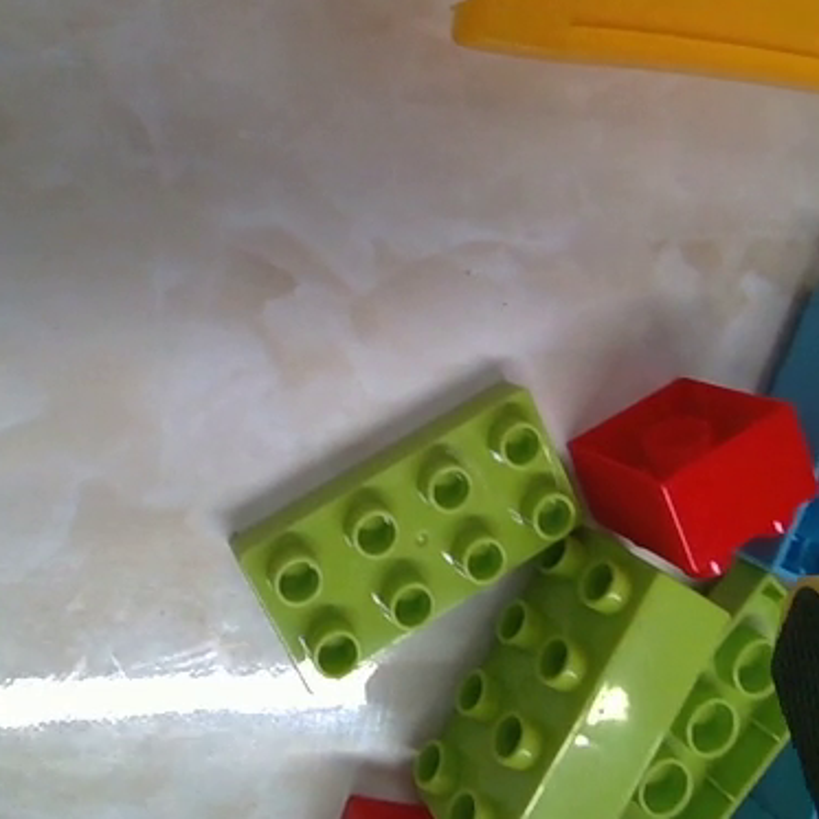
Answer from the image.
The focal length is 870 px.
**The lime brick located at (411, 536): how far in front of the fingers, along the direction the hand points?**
5.7 centimeters.

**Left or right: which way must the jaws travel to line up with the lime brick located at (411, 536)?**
Right.

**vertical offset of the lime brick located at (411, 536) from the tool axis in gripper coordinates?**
3.9 centimeters down.

